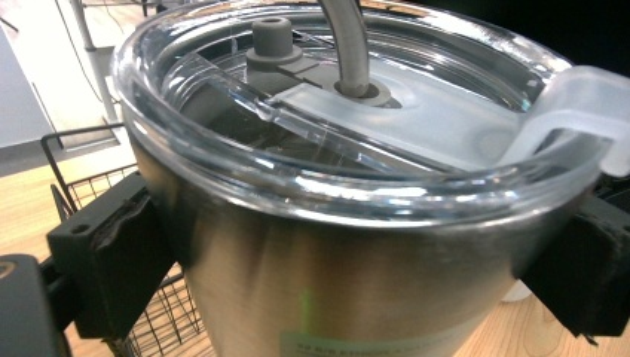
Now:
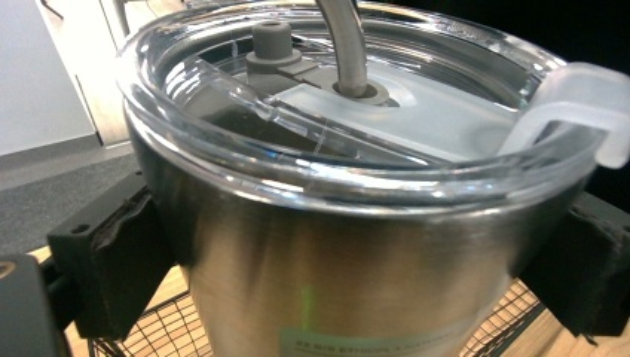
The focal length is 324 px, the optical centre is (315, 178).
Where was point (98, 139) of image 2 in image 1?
[58, 142]
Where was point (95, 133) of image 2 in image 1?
[55, 136]
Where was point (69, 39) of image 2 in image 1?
[24, 50]
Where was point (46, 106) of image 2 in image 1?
[1, 107]
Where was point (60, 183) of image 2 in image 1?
hidden
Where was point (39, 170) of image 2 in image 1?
out of view
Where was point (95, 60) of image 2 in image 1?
[54, 69]
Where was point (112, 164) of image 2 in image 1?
hidden
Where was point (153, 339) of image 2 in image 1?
hidden
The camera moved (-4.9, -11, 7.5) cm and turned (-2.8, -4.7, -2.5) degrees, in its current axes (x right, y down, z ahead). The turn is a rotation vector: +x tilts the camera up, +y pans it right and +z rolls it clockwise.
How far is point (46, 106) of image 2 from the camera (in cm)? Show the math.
Same point in image 1: (1, 107)
Lens distortion: small
Corrected for the turn = (1, 107) rotated by (2.8, 4.7, 2.5) degrees = (49, 84)
Parallax in y = 84 - 106 = -22 px
Pixels from centre = 84 - 178 = -94 px
Depth = (focal length * move down - pixels from centre * move ahead) / parallax = (324 * (-11) - (-94) * 7.5) / (-22) = (-3564 - (-705)) / (-22) = -2859 / (-22) = 130.0 cm
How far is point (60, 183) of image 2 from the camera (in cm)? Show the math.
Same point in image 1: hidden, so can't triangulate
Depth ~ 129.3 cm
